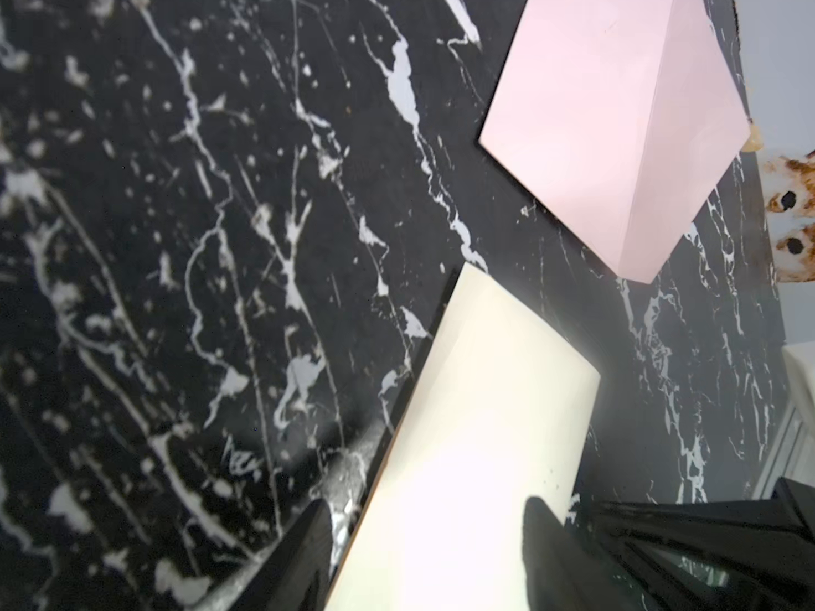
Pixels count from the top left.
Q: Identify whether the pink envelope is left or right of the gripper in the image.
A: Right
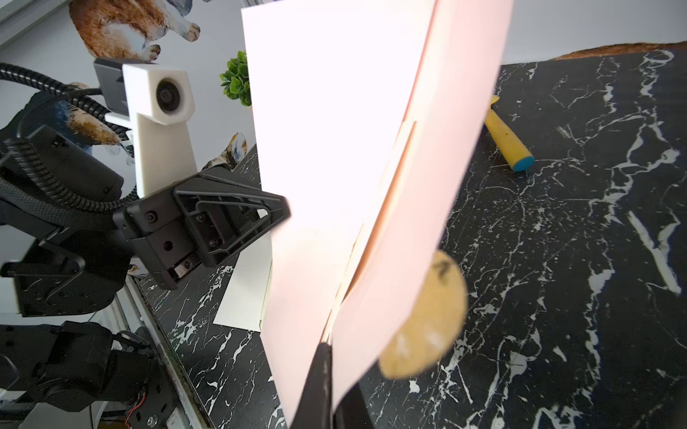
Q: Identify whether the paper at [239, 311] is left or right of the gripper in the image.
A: Left
